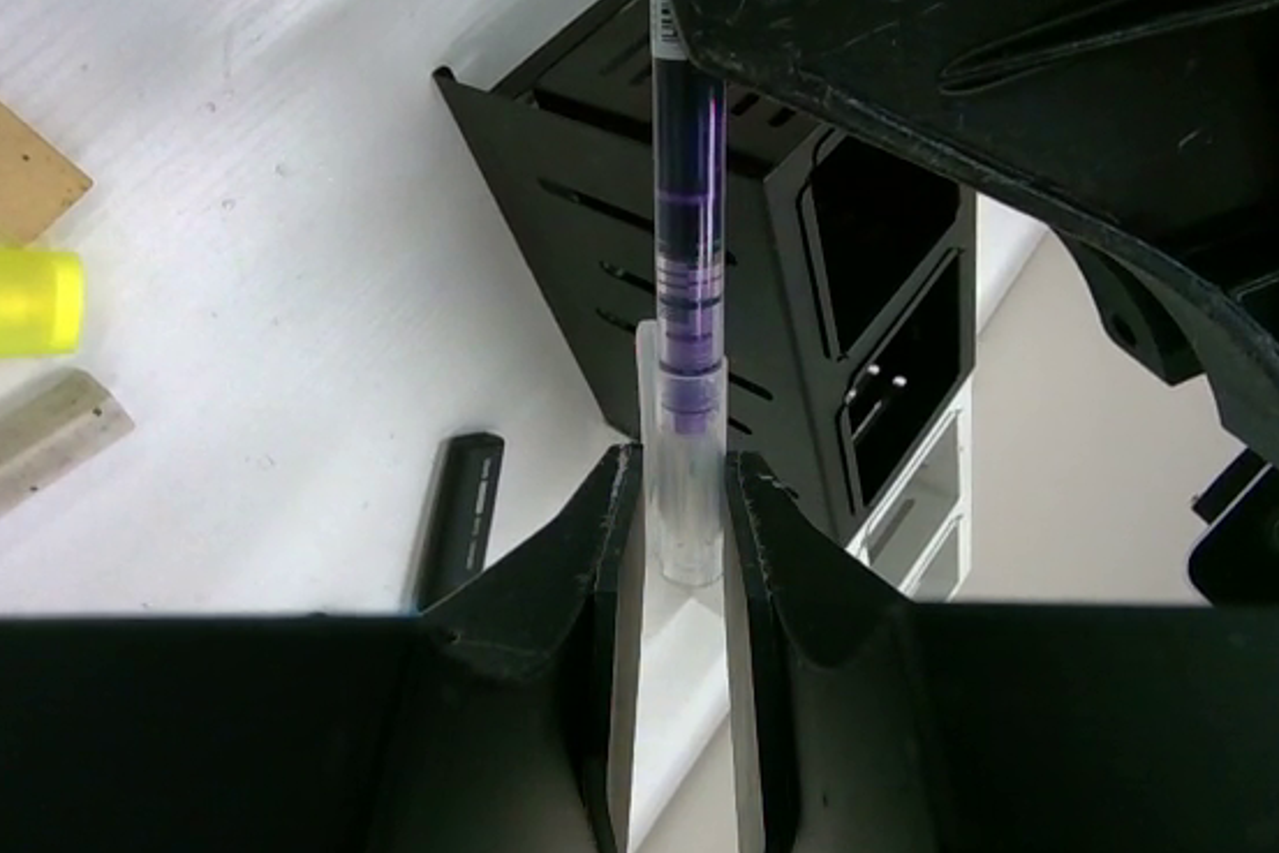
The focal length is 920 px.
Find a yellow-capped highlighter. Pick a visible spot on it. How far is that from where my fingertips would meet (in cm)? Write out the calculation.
Where the fingertips would meet: pixel (681, 468), depth ≈ 14.9 cm
Yellow-capped highlighter: pixel (12, 297), depth ≈ 20.3 cm
Forward = object depth - fingertip depth = 20.3 - 14.9 = 5.4 cm
Right of the fingertips ≈ -15.1 cm
Down from the fingertips ≈ -3.1 cm
Straight-line distance = √(forward² + right² + down²) = √(5.4² + (-15.1)² + (-3.1)²) = 16.3 cm
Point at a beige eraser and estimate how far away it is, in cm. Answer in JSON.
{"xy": [12, 181], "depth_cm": 19.8}
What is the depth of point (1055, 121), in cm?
11.5
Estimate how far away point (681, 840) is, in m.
0.635
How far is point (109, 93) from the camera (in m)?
0.217
